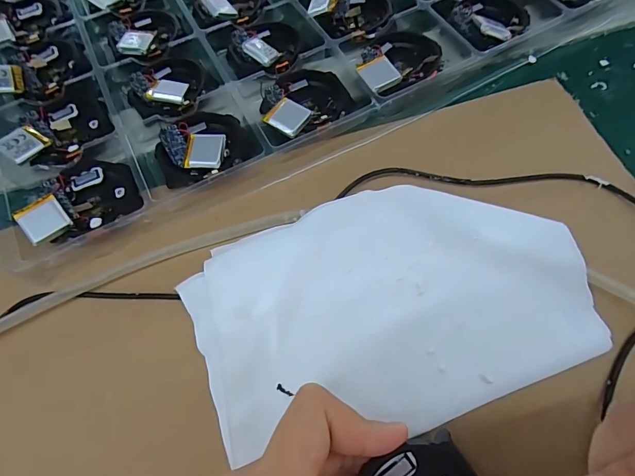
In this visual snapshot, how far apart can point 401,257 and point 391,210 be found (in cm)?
2.5

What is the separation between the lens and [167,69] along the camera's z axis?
0.865ft

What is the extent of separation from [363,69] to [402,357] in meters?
0.174

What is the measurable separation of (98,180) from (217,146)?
0.250 ft

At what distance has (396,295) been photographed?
0.641ft

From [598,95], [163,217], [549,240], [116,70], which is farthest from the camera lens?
[116,70]

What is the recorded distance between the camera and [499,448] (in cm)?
16.6

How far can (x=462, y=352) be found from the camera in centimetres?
18.1

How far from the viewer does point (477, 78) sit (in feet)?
0.852

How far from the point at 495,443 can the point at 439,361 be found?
3.9cm

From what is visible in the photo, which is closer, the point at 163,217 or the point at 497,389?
the point at 497,389

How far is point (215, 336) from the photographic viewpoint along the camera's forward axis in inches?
7.32

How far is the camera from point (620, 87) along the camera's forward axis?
24.9cm

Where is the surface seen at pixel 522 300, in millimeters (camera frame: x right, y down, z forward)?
(97, 29, 185)

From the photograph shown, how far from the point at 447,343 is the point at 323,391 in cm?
7.3

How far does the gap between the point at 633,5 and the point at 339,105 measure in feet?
0.734

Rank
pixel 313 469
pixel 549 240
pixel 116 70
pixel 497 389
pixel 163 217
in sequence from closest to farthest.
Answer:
1. pixel 313 469
2. pixel 497 389
3. pixel 549 240
4. pixel 163 217
5. pixel 116 70

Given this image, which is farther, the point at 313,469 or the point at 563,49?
the point at 563,49

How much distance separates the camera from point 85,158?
23.6 cm

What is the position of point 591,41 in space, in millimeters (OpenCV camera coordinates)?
(187, -134, 267)

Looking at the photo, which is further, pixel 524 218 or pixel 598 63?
pixel 598 63

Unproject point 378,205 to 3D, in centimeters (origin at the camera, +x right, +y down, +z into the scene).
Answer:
(3.2, -1.7, 20.5)

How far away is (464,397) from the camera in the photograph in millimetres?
173
